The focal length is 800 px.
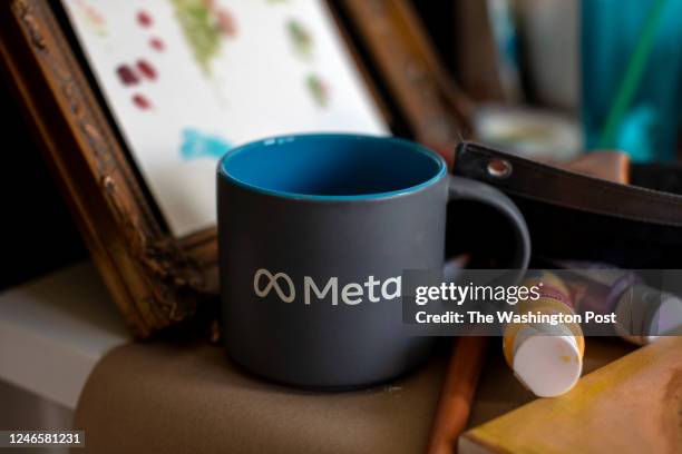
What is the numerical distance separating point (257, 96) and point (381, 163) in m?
0.15

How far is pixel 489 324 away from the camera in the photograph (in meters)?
0.42

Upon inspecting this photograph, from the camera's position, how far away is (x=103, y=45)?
0.47m

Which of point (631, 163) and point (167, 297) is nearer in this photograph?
point (167, 297)

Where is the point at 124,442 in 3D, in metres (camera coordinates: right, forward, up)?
(-0.11, 0.39, -0.11)

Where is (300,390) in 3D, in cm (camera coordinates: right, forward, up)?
(-2, 39, -8)

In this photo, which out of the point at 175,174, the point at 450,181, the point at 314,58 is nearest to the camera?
the point at 450,181

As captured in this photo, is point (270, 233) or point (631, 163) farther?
point (631, 163)

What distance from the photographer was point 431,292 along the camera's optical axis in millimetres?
389

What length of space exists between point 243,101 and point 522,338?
27cm

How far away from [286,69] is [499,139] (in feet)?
0.88

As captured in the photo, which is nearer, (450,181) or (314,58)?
(450,181)

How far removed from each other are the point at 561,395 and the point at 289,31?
1.15 feet

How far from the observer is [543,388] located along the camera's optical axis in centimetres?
35

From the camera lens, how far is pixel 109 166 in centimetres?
43

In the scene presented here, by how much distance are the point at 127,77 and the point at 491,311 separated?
250 millimetres

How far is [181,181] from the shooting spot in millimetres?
476

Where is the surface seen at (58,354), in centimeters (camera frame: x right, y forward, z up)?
(-15, 43, -7)

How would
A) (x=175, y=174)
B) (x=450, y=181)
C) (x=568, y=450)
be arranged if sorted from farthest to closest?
1. (x=175, y=174)
2. (x=450, y=181)
3. (x=568, y=450)

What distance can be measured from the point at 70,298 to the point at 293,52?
0.78ft

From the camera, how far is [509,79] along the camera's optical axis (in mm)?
817

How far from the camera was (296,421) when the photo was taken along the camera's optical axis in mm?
365

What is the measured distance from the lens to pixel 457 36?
2.65ft
